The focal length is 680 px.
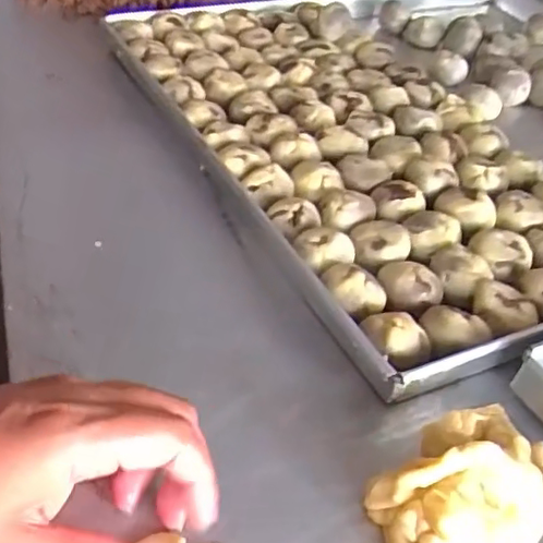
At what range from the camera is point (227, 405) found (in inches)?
13.77

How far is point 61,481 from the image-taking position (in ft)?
0.781

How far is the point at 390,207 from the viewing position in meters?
0.469

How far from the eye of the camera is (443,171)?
1.637 ft

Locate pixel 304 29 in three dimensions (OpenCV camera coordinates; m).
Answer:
(0.033, -0.237, 0.691)

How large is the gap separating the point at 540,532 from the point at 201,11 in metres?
0.591

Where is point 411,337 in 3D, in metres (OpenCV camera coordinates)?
(0.077, 0.037, 0.371)

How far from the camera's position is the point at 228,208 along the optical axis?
48.1 cm

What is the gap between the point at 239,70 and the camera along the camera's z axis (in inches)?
24.01

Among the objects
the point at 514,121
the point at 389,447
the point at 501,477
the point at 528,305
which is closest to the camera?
the point at 501,477

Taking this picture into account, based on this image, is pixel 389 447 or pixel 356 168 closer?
pixel 389 447

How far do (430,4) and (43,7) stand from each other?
17.67 inches

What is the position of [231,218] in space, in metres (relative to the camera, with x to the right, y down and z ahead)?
(-0.028, -0.037, 0.480)

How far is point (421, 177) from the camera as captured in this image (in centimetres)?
49.4

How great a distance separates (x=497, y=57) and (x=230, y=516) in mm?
538

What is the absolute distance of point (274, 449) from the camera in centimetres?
32.8

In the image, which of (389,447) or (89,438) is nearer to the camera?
(89,438)

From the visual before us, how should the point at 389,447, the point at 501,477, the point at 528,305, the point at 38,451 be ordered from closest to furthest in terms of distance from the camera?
the point at 38,451, the point at 501,477, the point at 389,447, the point at 528,305

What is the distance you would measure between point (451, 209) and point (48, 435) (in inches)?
12.74

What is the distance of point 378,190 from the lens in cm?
48.9

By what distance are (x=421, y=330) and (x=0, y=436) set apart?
22.9 centimetres

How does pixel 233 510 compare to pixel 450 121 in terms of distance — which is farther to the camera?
pixel 450 121

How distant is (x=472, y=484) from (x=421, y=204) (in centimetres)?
23.5
